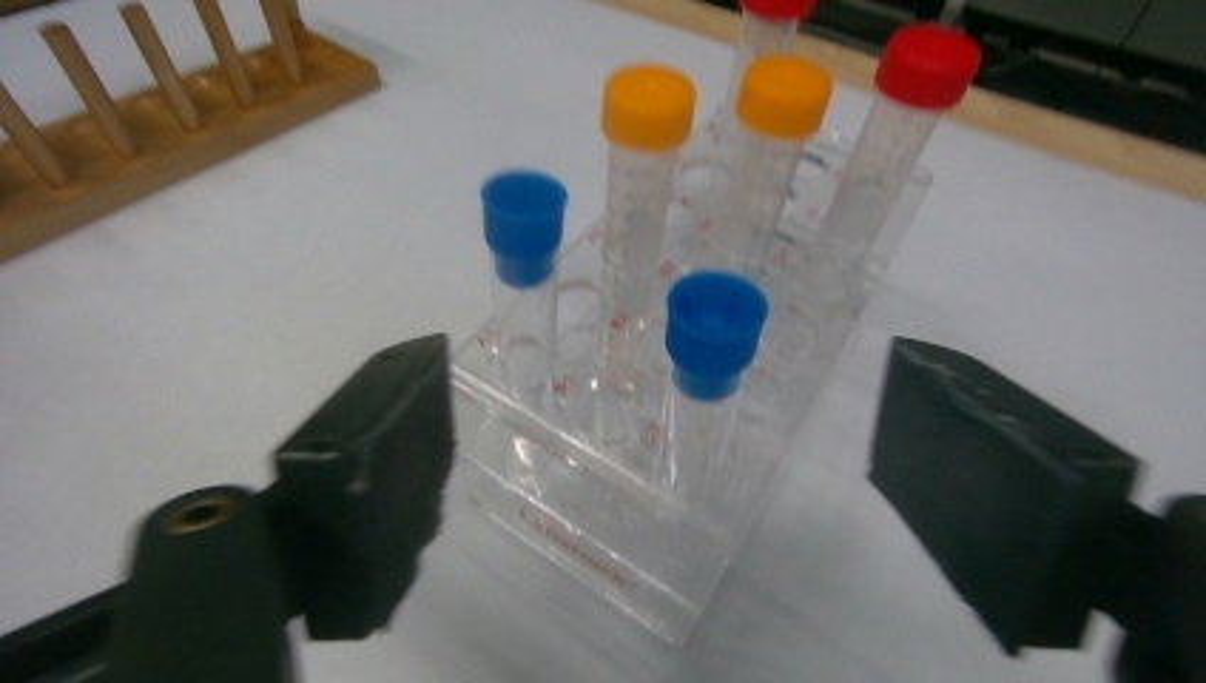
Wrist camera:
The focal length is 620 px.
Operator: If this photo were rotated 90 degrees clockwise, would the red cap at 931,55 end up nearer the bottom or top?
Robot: Bottom.
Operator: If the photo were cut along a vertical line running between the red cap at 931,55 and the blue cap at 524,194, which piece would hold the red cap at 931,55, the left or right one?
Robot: Right.
